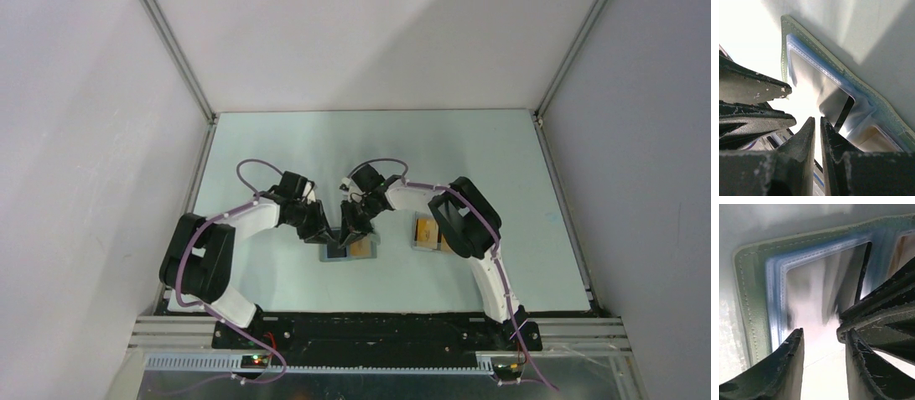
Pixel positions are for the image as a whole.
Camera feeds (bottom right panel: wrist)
Q1. is the holder @ (746, 299) behind pixel (902, 373) depth-wise
(yes/no)
A1. yes

Q2. is pixel (731, 274) behind pixel (756, 333) depth-wise
(yes/no)
A2. no

Q3. is pixel (747, 232) behind pixel (896, 226) depth-wise
(yes/no)
A3. no

Q4. is pixel (824, 280) behind pixel (764, 364) depth-wise
(yes/no)
A4. yes

Q5. what's the real distance the holder @ (746, 299) to pixel (731, 274)
A5. Close to 1.7 centimetres.

Q6. Say how far pixel (756, 333) is from pixel (902, 373).
A6. About 9.3 centimetres, straight-line.

Q7. Q: distance between pixel (764, 364) and pixel (824, 280)?
A7. Just about 7.6 centimetres.

